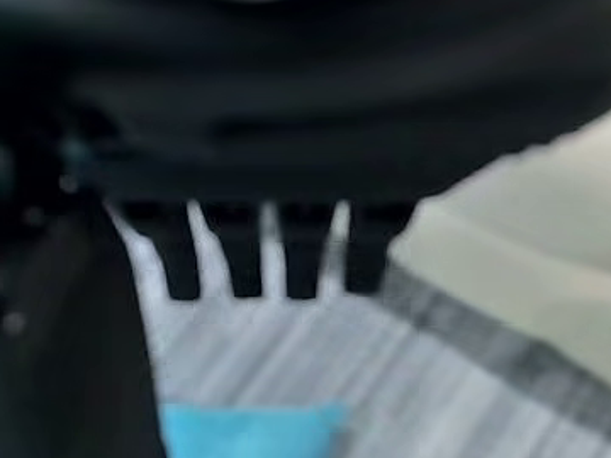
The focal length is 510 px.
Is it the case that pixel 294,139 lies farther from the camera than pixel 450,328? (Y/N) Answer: N
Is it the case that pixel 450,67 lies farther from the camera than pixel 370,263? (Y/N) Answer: N
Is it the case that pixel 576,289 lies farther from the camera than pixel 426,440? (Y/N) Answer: N
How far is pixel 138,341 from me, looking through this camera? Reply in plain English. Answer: The camera is 9cm from pixel 138,341.
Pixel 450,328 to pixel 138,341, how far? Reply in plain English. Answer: That's roughly 54cm.
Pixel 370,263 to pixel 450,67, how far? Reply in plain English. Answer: Best guess: 5cm.
